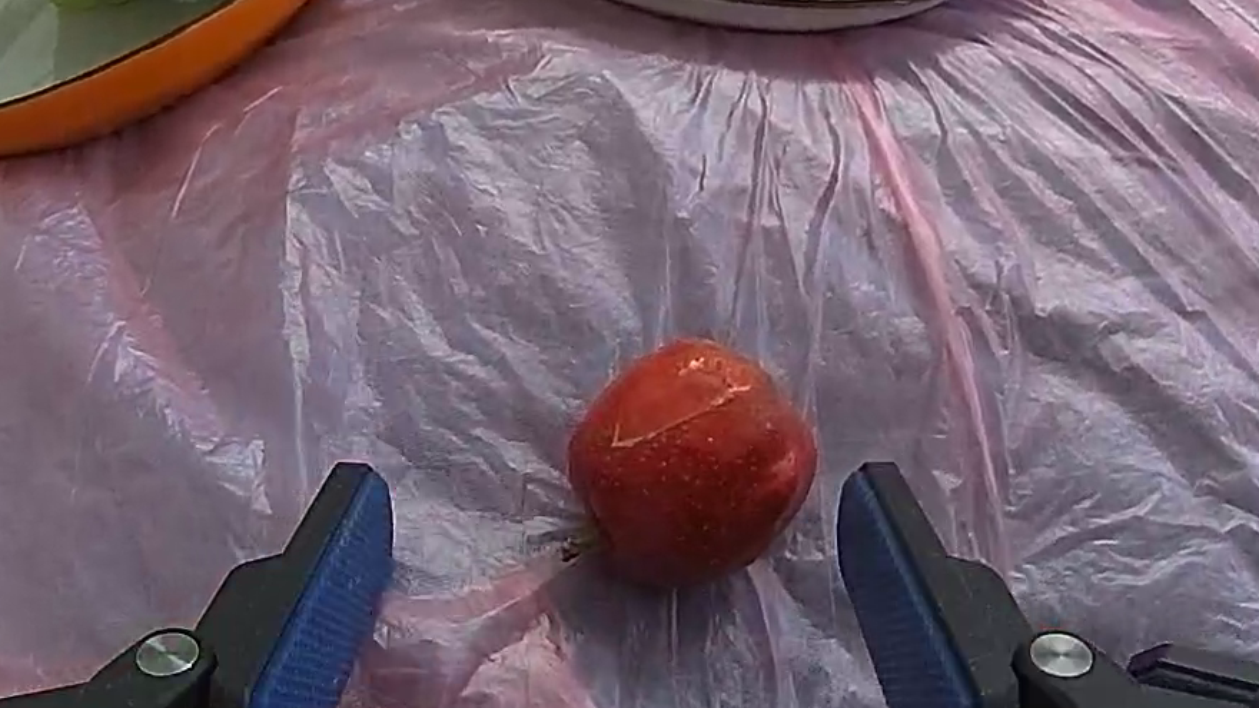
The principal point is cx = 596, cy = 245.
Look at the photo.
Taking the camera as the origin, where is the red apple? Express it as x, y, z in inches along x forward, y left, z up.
(4.6, -0.5, -1.1)
